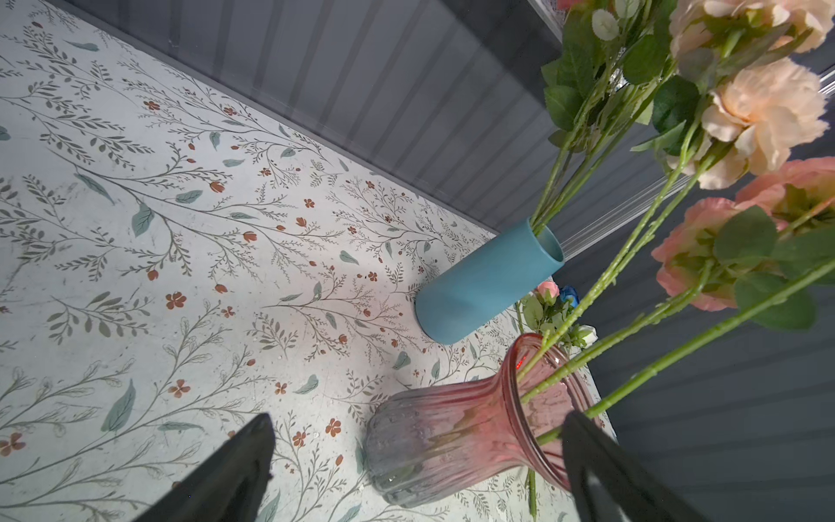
**Question:** What is the two-direction offset between the gripper axis and the pink vase seen at column 451, row 446?
**Answer:** Right: 2.8 centimeters and down: 15.1 centimeters

**Question:** What's the approach-axis offset to the blue vase seen at column 488, row 279 from the fingertips?
**Answer:** ~26.1 centimeters

**Question:** gripper has to go right for the blue vase seen at column 488, row 279?
**Answer:** Yes

**Question:** How far to go forward till I'm level with the pink vase seen at column 451, row 446?
**Answer:** ~8.9 centimeters

